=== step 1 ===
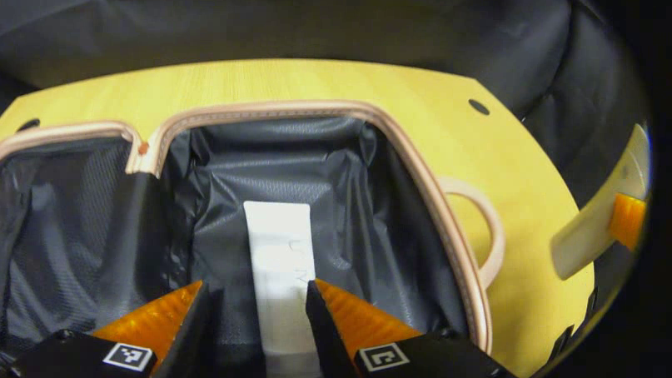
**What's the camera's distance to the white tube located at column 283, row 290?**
18.5 cm.

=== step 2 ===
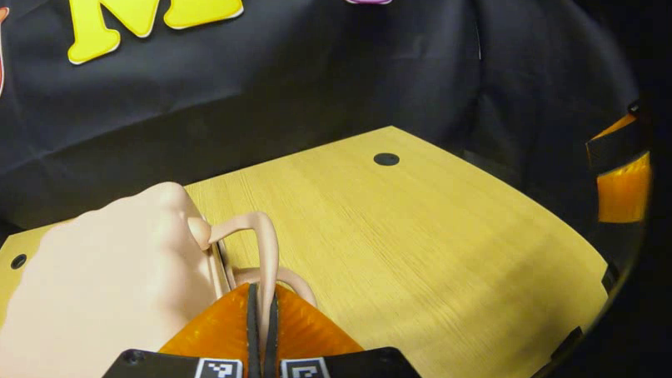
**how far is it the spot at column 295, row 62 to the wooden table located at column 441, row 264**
46.3 cm.

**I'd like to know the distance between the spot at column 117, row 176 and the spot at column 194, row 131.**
19.2 cm.

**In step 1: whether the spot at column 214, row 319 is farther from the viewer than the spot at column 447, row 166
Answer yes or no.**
No.

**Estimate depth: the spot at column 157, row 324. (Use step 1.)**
7.8 cm.

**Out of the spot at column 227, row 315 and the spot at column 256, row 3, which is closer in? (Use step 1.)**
The spot at column 227, row 315.

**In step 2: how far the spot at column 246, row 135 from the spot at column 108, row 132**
27.6 cm.

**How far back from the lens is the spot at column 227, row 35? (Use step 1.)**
32.4 cm.

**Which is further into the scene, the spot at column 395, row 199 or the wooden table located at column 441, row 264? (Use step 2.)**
The spot at column 395, row 199.

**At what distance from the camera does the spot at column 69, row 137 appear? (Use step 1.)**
14.8 cm.

